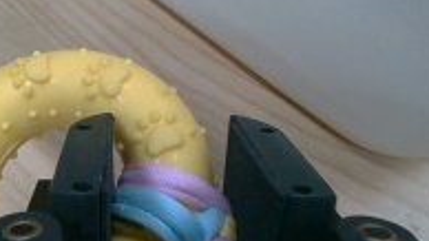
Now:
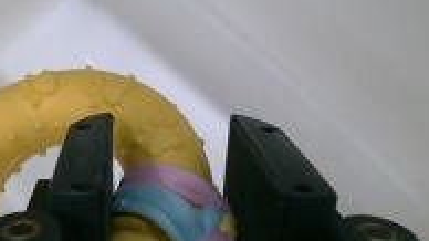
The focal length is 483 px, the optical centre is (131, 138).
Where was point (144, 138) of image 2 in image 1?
moved
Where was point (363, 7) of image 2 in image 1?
out of view
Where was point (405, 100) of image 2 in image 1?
out of view
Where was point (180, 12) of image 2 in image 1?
out of view
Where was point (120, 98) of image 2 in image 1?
moved
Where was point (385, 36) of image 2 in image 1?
out of view
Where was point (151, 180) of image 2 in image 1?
moved
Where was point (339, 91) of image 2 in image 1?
out of view
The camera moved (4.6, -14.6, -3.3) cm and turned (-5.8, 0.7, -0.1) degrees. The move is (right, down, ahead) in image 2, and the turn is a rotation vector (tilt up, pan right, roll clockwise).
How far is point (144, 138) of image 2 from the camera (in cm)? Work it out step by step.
Same point in image 1: it moved, so can't triangulate
Depth ≈ 10.6 cm
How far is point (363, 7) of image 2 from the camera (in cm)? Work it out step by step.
Same point in image 1: out of view, so can't triangulate
Depth ≈ 19.6 cm
